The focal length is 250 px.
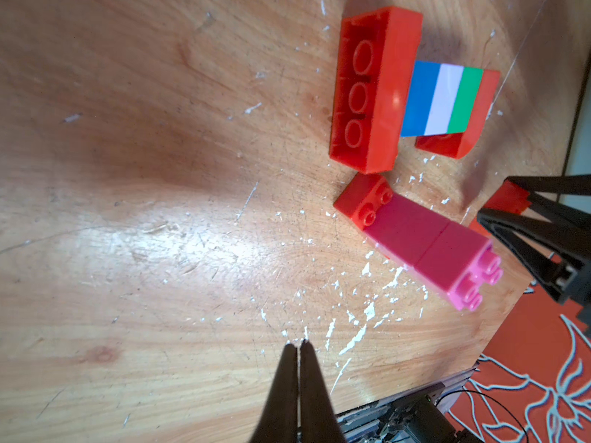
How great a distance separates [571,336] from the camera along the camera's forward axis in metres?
0.54

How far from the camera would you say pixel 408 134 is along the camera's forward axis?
0.12 m

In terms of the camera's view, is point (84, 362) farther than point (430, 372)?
No

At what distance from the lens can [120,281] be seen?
0.380 ft

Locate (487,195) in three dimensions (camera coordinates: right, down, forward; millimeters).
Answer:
(206, -26, 267)

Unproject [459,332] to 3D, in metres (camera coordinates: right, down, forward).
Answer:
(0.281, 0.176, 0.430)

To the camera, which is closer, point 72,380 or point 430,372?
point 72,380

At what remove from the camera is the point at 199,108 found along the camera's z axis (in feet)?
0.33

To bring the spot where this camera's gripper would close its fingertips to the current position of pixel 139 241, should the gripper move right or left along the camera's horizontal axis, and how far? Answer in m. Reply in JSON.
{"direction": "left", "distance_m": 0.070}

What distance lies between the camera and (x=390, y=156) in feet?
0.40

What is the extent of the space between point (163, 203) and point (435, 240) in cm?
13.3

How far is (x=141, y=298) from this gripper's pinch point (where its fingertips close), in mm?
82

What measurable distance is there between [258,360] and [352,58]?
196 mm

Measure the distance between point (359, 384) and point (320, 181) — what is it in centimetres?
26.6

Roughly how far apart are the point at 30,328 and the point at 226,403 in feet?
0.45

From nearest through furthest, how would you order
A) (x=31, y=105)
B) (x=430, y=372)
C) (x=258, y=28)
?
(x=31, y=105)
(x=258, y=28)
(x=430, y=372)

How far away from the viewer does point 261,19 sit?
9.8 centimetres

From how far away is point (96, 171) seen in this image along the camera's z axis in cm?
9.4

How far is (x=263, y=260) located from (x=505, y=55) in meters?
0.23

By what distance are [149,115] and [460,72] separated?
146mm

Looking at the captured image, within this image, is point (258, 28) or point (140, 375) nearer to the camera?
point (258, 28)

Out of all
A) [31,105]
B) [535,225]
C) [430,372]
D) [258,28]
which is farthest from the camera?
[430,372]

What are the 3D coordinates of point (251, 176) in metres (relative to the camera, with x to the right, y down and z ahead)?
(-0.022, -0.022, 0.125)

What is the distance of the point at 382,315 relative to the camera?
261 millimetres

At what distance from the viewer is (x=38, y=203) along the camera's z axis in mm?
89

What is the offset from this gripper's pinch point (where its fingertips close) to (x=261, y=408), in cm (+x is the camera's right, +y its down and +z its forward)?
(-2.9, 10.4, 12.4)

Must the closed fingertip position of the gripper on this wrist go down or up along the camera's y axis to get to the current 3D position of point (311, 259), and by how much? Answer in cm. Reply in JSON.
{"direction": "up", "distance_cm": 2.3}
